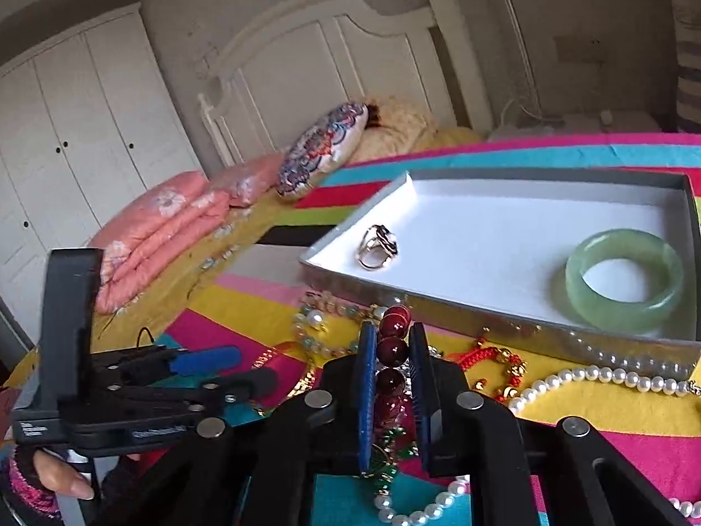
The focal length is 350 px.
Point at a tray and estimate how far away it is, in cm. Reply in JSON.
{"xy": [486, 241], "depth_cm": 26.9}
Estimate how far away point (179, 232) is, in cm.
112.3
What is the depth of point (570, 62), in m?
0.82
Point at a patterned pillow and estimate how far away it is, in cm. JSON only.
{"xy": [328, 143], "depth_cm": 89.3}
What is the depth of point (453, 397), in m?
0.08
